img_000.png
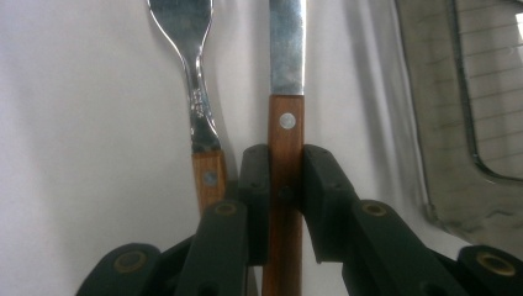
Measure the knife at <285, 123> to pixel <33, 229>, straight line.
around 11.5 cm
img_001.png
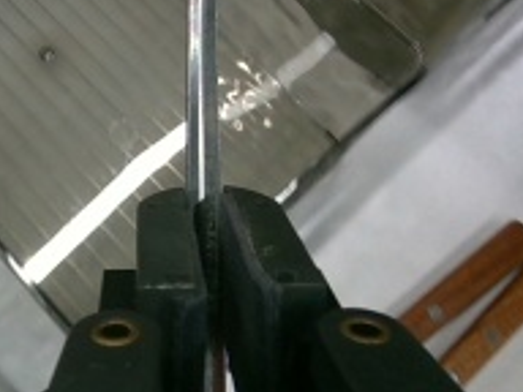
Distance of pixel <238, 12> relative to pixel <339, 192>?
around 9.4 cm
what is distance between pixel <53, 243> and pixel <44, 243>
around 0.3 cm
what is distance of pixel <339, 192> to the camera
around 28.1 cm
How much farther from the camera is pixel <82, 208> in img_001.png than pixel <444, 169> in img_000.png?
13.6 cm
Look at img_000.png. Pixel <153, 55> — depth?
around 11.3 cm
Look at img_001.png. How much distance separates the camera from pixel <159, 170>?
around 26.2 cm
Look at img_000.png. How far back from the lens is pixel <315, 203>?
around 7.5 cm
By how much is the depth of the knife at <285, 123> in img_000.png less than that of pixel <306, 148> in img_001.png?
19.4 cm
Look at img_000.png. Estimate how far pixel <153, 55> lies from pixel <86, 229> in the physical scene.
around 8.0 cm
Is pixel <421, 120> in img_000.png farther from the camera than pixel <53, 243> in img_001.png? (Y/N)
N
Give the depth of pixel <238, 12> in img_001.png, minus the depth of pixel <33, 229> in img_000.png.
16.0 cm
